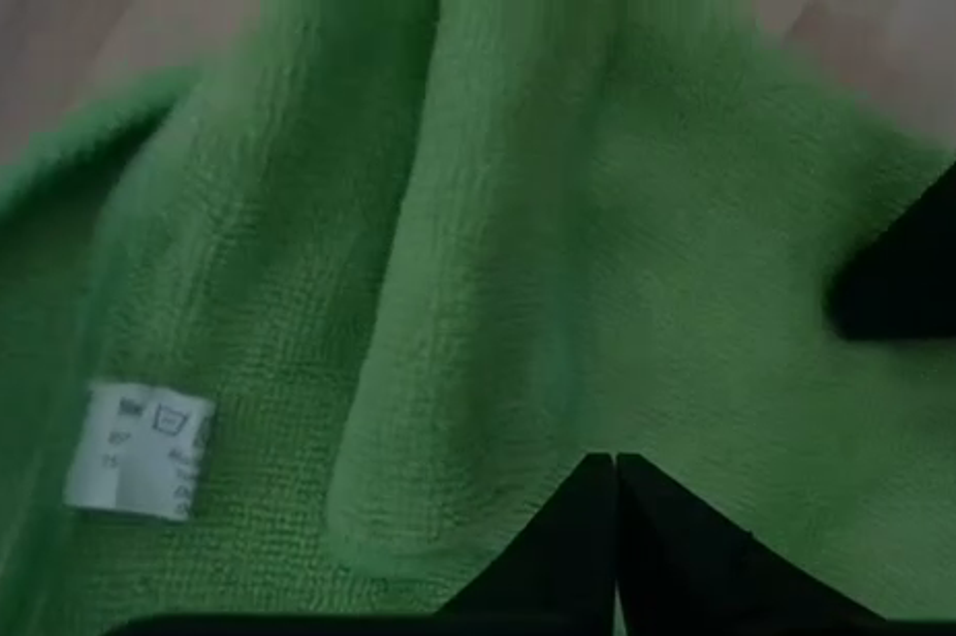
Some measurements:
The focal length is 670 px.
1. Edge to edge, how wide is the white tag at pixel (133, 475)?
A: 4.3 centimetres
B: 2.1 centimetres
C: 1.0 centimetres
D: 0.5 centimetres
B
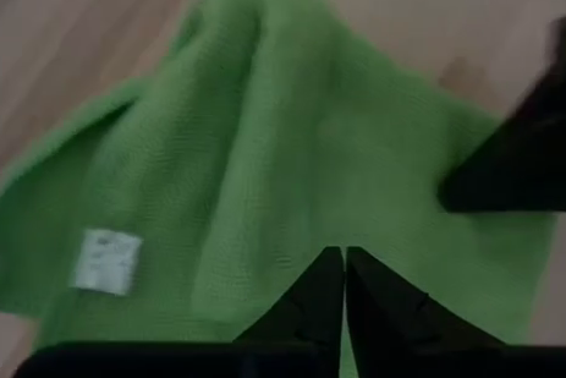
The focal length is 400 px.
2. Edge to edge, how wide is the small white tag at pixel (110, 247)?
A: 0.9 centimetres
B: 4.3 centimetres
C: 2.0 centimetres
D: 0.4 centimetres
C
